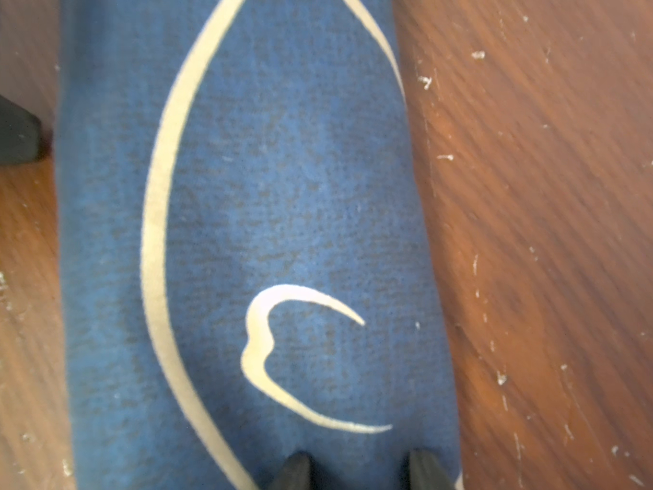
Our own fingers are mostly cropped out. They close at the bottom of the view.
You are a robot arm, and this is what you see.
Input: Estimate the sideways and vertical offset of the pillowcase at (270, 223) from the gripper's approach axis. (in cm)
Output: left 2.4 cm, up 6.3 cm
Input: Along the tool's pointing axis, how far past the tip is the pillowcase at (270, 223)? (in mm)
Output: 26 mm
